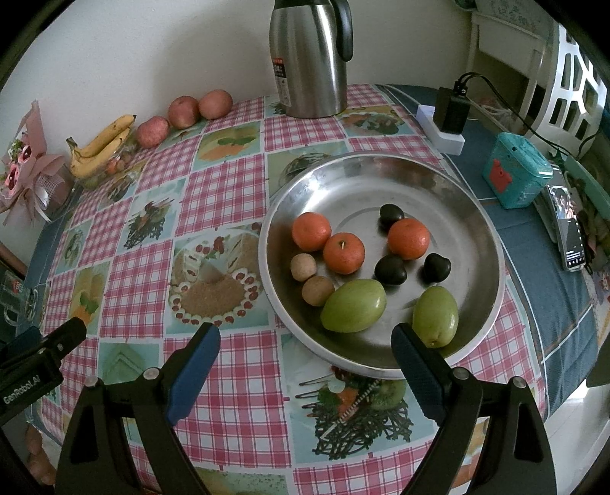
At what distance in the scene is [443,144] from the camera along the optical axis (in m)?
0.264

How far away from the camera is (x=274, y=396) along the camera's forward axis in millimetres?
163

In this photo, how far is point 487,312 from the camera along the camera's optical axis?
0.476ft

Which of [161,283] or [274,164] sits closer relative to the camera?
[161,283]

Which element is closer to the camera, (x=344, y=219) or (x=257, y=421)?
(x=257, y=421)

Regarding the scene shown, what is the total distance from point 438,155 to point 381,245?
188 mm

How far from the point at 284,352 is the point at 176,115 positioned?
0.494 meters

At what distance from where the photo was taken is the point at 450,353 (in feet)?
0.444

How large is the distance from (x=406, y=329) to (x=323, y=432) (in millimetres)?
114

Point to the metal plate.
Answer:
[476, 213]

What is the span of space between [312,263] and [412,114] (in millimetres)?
355

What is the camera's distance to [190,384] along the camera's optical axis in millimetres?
70

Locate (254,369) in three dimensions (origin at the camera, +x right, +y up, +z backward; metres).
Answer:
(-0.041, -0.089, -0.176)

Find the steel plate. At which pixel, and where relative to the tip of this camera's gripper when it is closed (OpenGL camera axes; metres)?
(492, 300), offset (0.157, 0.004, -0.019)

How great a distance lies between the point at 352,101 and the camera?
36.6cm

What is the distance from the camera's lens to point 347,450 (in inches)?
5.19

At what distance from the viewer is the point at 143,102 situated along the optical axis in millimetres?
353

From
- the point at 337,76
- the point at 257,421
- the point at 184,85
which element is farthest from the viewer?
the point at 184,85

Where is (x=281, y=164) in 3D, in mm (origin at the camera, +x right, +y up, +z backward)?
(-29, 128, -290)
